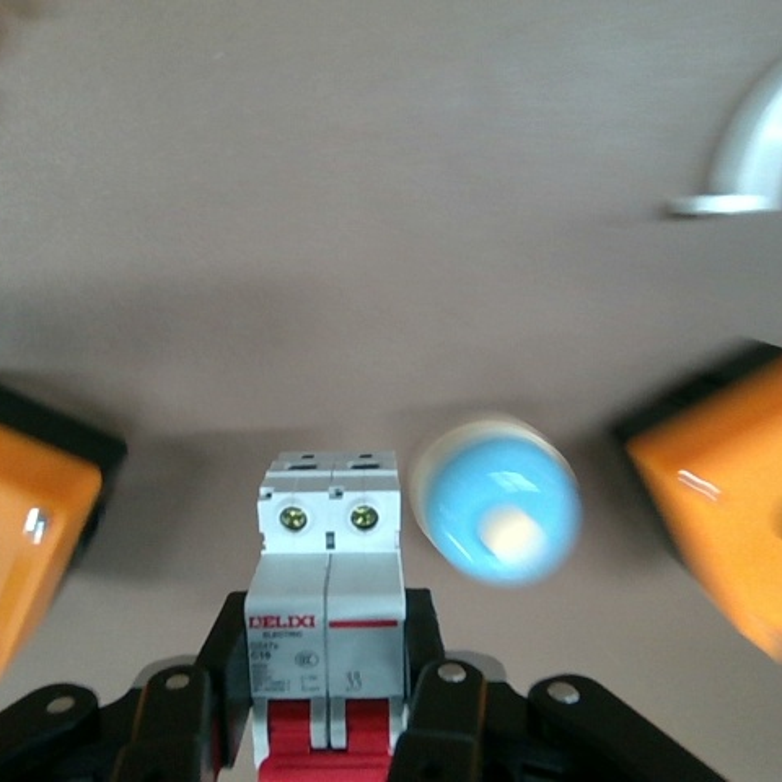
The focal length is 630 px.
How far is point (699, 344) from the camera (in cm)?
25.5
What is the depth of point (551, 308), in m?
0.249
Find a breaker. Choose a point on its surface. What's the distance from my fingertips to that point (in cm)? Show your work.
Where the fingertips would meet: at (328, 623), depth ≈ 16.4 cm
Breaker: at (325, 611), depth ≈ 13.9 cm
Ahead = object depth − fingertip depth = 13.9 − 16.4 = -2.5 cm
Right of the fingertips ≈ 0.1 cm
Down from the fingertips ≈ -1.2 cm
Straight-line distance = √(ahead² + right² + down²) = √((-2.5)² + 0.1² + (-1.2)²) = 2.8 cm
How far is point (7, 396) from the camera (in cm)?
24.4
